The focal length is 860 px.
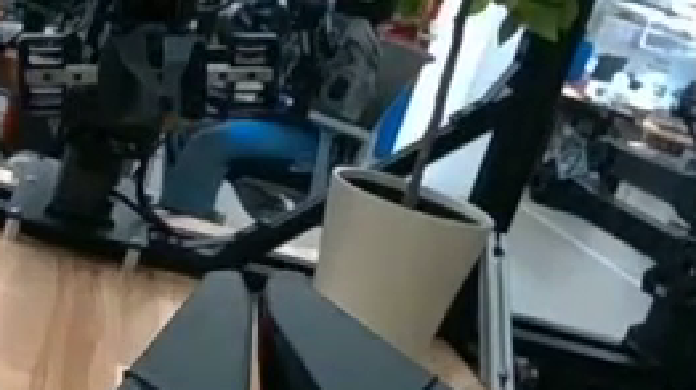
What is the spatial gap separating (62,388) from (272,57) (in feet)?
0.882

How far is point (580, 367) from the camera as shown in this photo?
0.892 m

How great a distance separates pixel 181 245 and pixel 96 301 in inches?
5.15

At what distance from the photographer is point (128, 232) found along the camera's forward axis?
75.2 centimetres

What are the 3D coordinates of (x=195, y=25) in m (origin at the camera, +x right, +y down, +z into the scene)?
(-0.120, -0.132, 0.656)

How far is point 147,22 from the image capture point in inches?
25.28

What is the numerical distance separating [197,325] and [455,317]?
0.762 m

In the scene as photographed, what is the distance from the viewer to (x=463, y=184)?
84.2 centimetres

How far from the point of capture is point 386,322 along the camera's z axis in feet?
2.270

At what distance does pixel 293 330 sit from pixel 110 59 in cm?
61.1

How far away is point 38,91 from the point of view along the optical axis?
26.28 inches

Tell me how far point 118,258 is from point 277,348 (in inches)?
27.07

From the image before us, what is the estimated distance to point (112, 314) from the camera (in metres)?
0.643

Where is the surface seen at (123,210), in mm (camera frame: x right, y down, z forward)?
(-210, 15, 780)

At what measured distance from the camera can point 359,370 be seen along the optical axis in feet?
0.259

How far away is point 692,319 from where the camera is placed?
91.8 centimetres

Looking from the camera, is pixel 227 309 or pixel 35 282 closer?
pixel 227 309

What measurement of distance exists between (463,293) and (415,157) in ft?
0.449

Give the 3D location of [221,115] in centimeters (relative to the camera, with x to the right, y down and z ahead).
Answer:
(-9.1, -5.7, 60.6)
